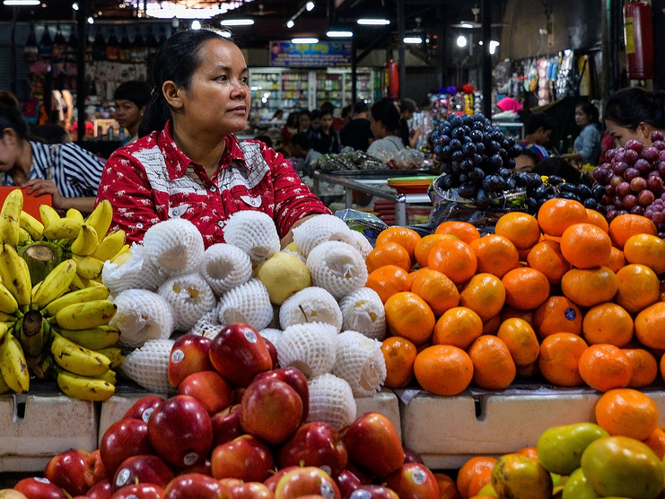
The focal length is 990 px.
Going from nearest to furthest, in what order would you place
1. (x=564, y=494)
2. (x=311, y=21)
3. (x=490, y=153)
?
1. (x=564, y=494)
2. (x=490, y=153)
3. (x=311, y=21)

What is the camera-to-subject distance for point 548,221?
273cm

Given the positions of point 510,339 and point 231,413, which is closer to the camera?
point 231,413

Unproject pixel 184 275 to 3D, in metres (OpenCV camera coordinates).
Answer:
(-0.36, 0.06, 2.38)

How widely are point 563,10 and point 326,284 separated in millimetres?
14131

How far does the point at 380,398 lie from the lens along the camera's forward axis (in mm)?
2340

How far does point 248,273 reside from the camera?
7.87 feet

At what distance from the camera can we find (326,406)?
212 cm

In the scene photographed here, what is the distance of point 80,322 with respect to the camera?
2302 mm

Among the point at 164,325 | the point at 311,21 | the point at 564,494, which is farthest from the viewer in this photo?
the point at 311,21

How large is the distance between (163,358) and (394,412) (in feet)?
1.83

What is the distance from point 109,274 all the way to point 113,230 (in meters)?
0.58

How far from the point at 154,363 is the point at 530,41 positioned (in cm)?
1605

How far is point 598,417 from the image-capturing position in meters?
2.34

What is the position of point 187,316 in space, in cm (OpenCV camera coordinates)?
(-35, 16, 237)

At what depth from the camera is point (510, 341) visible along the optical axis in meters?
2.47

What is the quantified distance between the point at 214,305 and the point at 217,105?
2.75 feet

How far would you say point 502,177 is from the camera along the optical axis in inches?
125

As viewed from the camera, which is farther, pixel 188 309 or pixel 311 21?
pixel 311 21

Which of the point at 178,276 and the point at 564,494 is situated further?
the point at 178,276

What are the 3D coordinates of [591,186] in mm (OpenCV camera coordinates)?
(815, -199, 3138)

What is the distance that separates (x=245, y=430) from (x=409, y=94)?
91.9 feet

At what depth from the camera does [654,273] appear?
2576mm
